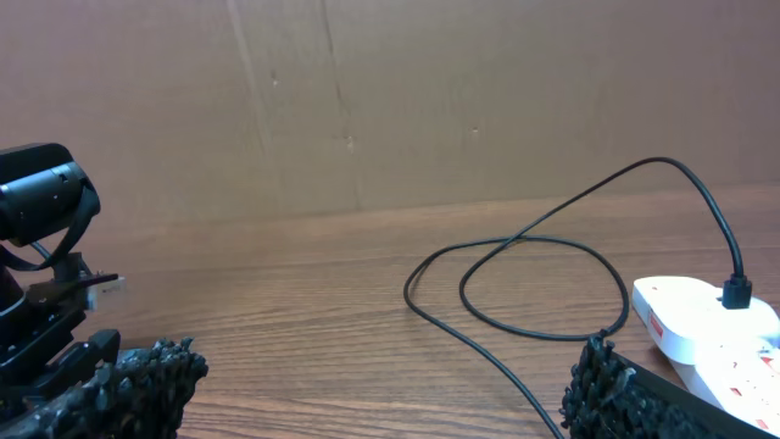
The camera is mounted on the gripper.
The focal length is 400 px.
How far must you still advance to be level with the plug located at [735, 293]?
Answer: About 15.3 centimetres.
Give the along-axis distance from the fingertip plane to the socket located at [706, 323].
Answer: About 13.7 centimetres.
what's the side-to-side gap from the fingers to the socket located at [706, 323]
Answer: Right 21.2 centimetres.
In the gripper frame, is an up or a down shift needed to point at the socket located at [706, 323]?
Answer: Down.
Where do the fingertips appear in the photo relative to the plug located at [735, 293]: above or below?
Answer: Below.
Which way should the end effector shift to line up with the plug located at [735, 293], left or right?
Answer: Right.
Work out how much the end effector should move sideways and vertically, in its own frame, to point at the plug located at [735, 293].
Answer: Right 24.0 centimetres, down 8.8 centimetres.
